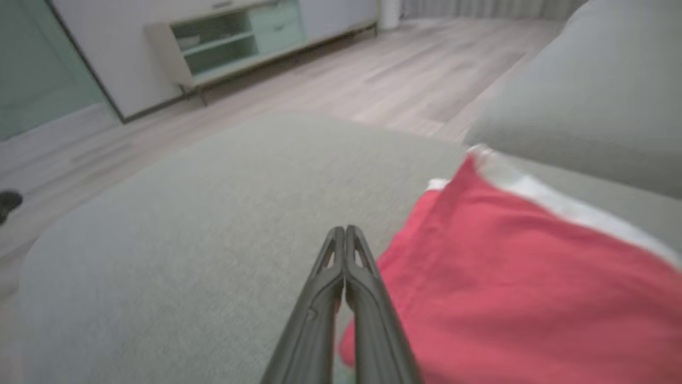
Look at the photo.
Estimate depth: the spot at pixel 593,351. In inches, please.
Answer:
roughly 4.3 in
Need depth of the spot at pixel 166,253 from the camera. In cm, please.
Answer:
roughly 25.5 cm
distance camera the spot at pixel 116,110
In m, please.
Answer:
roughly 1.661 m
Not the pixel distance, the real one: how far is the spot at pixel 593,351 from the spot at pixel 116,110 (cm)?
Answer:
roughly 232.7 cm
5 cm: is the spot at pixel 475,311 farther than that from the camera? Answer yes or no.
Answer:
yes
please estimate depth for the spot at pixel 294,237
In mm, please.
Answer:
roughly 236 mm
